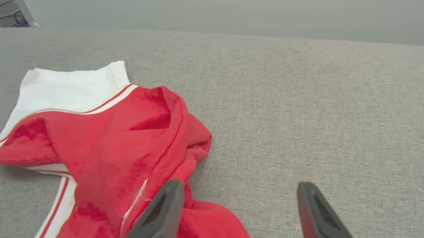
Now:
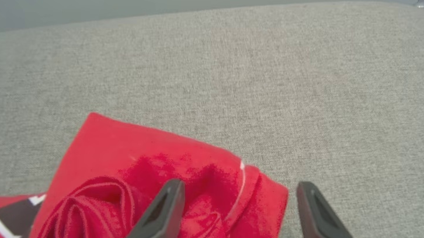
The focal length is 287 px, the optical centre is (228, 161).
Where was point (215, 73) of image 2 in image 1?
[408, 72]
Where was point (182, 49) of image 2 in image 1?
[385, 58]
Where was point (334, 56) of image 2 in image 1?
out of view
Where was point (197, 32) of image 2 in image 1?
[391, 51]
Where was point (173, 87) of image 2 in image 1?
[386, 74]
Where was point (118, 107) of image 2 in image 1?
[358, 77]
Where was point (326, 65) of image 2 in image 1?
out of view
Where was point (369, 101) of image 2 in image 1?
out of view
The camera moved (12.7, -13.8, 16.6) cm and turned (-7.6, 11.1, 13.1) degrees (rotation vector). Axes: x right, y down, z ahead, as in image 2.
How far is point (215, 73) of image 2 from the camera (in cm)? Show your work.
Same point in image 1: (408, 72)
Lens distortion: small
Without the rotation = (408, 72) rotated by (7.6, -11.1, -13.1) degrees = (319, 7)
Shift in x = 319 − 215 = 104 px
Pixels from centre = 319 − 228 = 91 px
Depth = (focal length × move right − pixels from centre × move ahead) ÷ shift = (287 × 12.7 − 91 × 16.6) ÷ 104 = (3644.9 − 1510.6) ÷ 104 = 2134.3 ÷ 104 = 20.5 cm
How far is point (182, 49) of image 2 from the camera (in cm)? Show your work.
Same point in image 1: (385, 58)
Lens distortion: small
Without the rotation = (385, 58) rotated by (7.6, -11.1, -13.1) degrees = (296, -4)
Shift in x = 296 − 182 = 114 px
Pixels from centre = 296 − 228 = 68 px
Depth = (focal length × move right − pixels from centre × move ahead) ÷ shift = (287 × 12.7 − 68 × 16.6) ÷ 114 = (3644.9 − 1128.8) ÷ 114 = 2516.1 ÷ 114 = 22.1 cm
